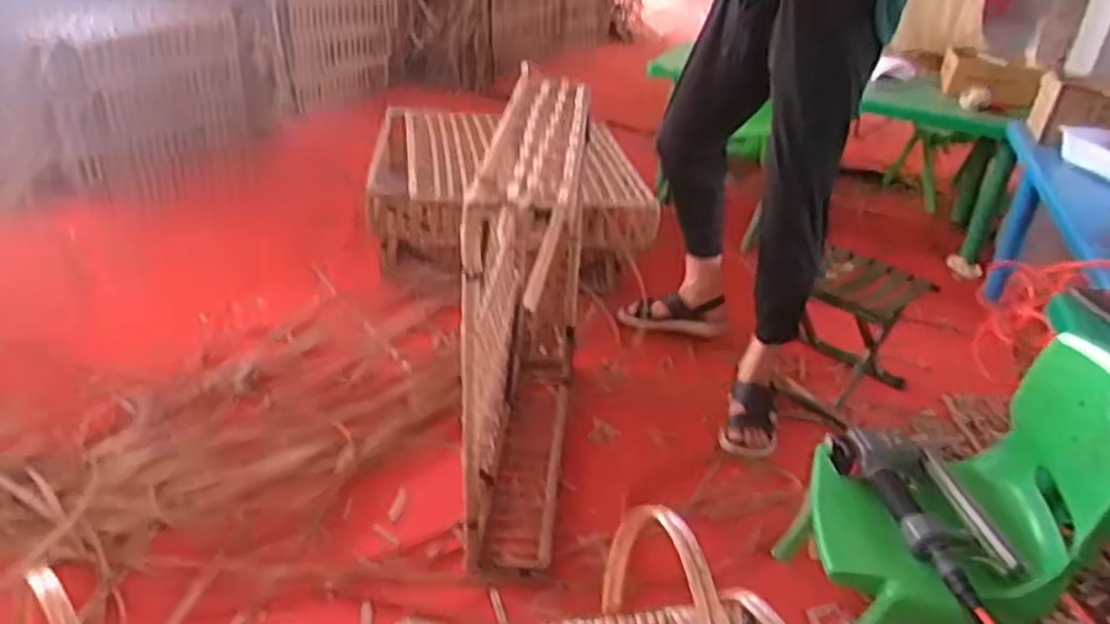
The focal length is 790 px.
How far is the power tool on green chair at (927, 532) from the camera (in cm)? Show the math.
Edges: (829, 436), (997, 623)
True size ≈ 33.4 cm
Size in the image = √((997 - 829)² + (623 - 436)²) = 251 px
Distance = focal length × true size / size in the image = 790 × 33.4 / 251 = 105.1 cm
